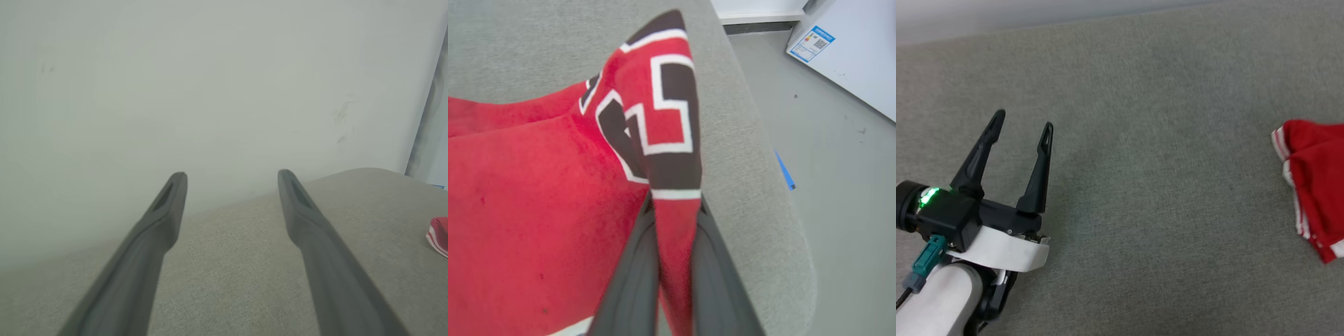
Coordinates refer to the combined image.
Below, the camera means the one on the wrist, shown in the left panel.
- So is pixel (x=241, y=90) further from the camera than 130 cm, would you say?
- no
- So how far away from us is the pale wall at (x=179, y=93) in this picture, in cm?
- About 48.4 cm from the camera.
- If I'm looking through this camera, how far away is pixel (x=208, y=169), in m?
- The camera is 0.573 m from pixel (x=208, y=169).
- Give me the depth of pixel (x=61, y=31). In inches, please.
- Around 14.8 in.
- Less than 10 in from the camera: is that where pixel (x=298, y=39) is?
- no
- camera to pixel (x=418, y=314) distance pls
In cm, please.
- Maybe 21.3 cm.
